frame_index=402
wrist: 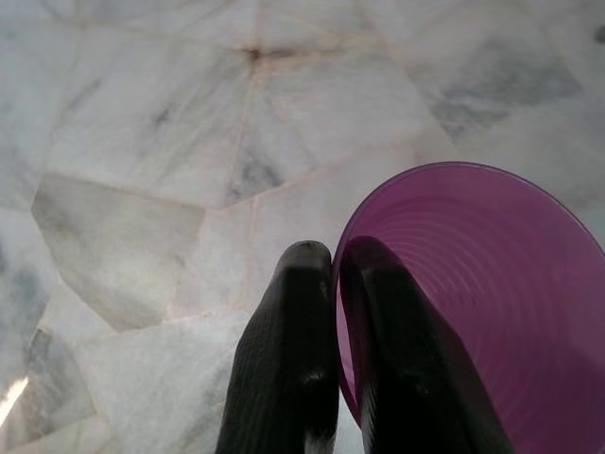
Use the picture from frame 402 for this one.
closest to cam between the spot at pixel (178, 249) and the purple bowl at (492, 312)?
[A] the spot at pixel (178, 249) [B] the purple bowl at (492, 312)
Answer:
B
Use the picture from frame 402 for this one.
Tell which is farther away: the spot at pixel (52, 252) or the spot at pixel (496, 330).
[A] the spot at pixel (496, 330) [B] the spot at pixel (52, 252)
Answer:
B
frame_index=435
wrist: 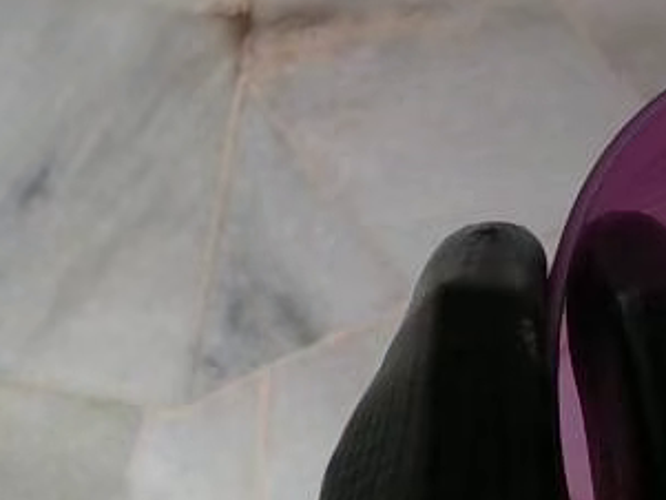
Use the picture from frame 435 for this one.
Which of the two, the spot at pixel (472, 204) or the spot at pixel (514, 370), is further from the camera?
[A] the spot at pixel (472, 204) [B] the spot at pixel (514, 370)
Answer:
A
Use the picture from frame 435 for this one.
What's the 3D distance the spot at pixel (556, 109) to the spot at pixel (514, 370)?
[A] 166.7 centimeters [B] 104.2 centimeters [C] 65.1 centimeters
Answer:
C
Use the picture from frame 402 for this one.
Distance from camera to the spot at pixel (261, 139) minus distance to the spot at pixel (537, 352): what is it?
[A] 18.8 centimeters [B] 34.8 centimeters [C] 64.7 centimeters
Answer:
C
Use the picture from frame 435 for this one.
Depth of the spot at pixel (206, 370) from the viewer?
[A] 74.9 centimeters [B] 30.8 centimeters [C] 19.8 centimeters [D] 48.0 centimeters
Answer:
A
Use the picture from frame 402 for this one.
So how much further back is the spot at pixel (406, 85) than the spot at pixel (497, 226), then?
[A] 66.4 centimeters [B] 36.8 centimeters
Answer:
A
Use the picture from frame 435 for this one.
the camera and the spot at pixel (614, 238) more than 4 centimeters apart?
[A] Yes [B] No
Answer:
A
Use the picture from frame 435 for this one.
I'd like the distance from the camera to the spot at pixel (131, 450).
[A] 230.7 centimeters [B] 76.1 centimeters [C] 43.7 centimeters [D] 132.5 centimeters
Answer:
B
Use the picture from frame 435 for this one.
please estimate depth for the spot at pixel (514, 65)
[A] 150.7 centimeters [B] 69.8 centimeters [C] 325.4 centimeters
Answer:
B
